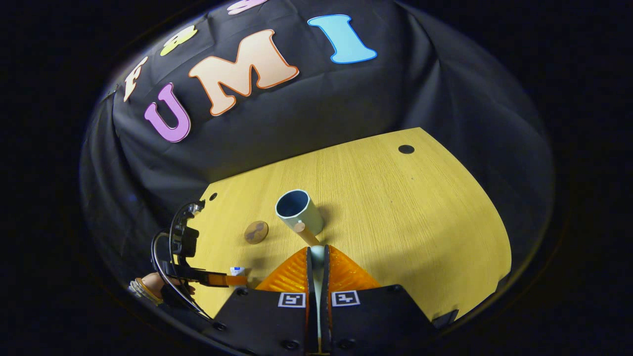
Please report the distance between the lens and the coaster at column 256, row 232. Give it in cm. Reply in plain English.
In camera coordinates, the coaster at column 256, row 232 has a depth of 40 centimetres.
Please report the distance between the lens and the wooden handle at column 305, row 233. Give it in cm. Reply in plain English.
In camera coordinates, the wooden handle at column 305, row 233 has a depth of 26 centimetres.
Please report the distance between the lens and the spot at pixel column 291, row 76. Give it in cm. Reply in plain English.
In camera coordinates, the spot at pixel column 291, row 76 has a depth of 42 centimetres.
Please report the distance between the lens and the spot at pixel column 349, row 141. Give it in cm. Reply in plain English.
In camera coordinates, the spot at pixel column 349, row 141 has a depth of 59 centimetres.
